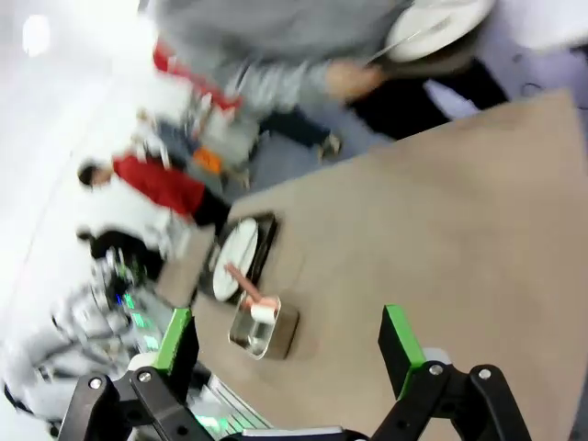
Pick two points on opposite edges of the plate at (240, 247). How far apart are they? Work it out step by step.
Real size: about 26.7 cm
Edge pixels: (217, 299), (252, 218)
Size in pixels = sqrt((252 - 217)^2 + (299 - 218)^2) = 88 px
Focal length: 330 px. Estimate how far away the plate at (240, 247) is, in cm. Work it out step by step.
Depth = focal length * real size / size in pixels = 330 * 26.7 / 88 = 100.1 cm
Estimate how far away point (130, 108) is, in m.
4.459
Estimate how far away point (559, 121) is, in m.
0.339
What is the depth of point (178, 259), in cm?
252.3
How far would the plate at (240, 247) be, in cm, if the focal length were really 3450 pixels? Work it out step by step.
Depth = focal length * real size / size in pixels = 3450 * 26.7 / 88 = 1046.8 cm
